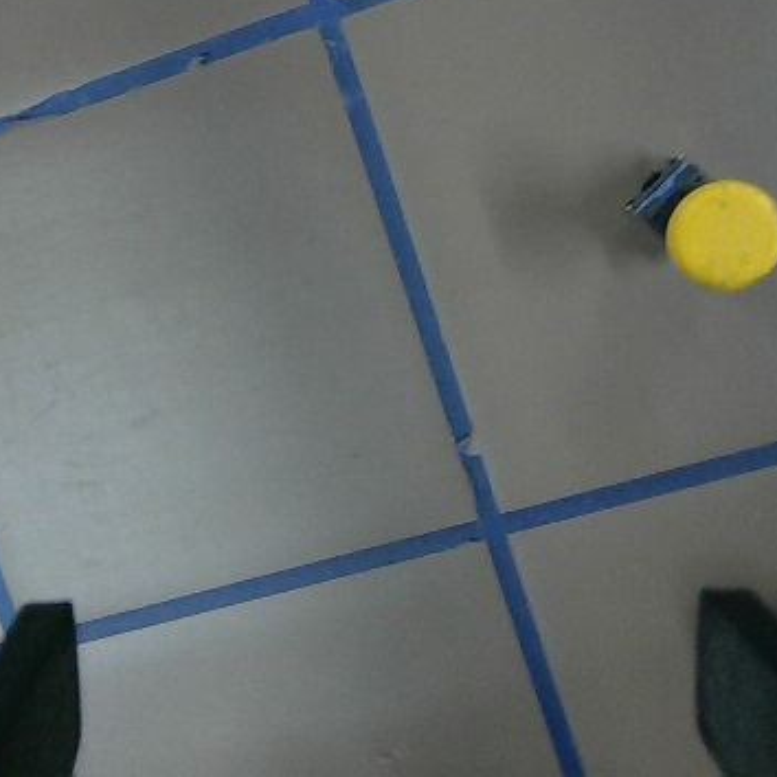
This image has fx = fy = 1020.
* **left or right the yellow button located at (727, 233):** Right.
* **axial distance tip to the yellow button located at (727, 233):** 8 inches.
